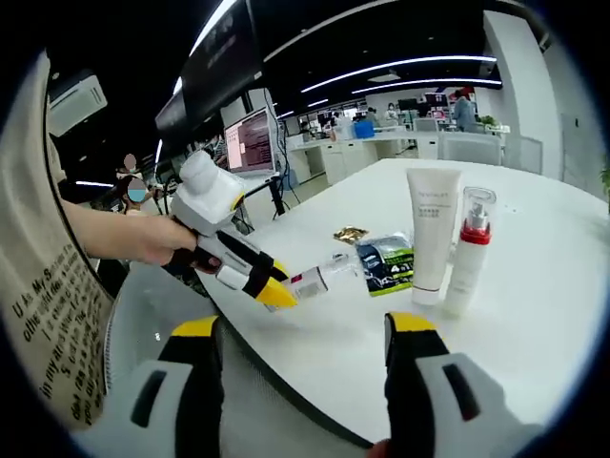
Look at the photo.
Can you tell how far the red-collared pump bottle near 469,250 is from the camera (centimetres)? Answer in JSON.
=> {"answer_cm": 15.4}
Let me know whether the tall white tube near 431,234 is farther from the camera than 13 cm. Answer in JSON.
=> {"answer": true}
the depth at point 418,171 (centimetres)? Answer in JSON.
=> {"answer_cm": 17.4}
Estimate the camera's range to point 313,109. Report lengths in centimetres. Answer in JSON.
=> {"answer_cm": 477.6}
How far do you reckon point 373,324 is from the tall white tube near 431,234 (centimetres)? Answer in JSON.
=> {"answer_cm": 14.1}
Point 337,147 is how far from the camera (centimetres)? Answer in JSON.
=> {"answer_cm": 274.6}
